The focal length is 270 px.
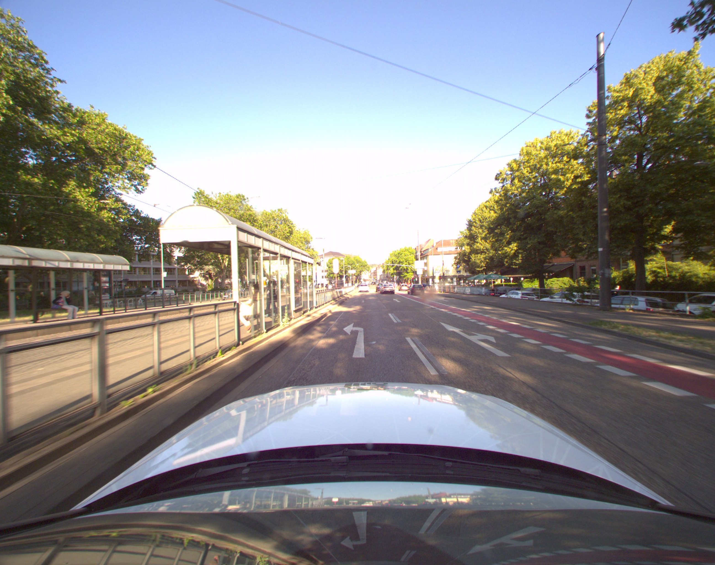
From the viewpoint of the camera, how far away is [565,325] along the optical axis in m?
9.40

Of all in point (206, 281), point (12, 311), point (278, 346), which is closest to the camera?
point (278, 346)

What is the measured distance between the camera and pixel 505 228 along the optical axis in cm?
2798

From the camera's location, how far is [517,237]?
27.4 m

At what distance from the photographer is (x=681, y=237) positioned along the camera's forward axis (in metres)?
19.3

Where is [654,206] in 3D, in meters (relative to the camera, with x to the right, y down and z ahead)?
(21.18, -5.35, 19.40)

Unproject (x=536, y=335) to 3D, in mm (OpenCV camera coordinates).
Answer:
(4932, 1523, 7599)

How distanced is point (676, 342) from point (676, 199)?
1763 cm

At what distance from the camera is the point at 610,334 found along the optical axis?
298 inches

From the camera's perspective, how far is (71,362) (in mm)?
4508

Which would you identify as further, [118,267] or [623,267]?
[623,267]

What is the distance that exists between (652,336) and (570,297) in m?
8.69

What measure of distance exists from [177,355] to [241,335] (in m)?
1.19

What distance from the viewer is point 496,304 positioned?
17257 millimetres

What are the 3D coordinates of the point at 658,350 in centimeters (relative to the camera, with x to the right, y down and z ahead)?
(644, 150, 582)

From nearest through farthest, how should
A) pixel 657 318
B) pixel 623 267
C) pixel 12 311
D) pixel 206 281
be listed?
pixel 657 318 < pixel 12 311 < pixel 623 267 < pixel 206 281

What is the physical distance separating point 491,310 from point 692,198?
582 inches

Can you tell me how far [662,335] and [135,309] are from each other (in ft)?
77.0

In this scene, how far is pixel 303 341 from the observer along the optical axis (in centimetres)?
717

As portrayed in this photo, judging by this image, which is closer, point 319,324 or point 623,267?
point 319,324

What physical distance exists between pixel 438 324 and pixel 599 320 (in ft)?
17.6

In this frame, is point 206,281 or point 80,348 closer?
point 80,348

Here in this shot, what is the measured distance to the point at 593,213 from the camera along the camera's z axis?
23.2m
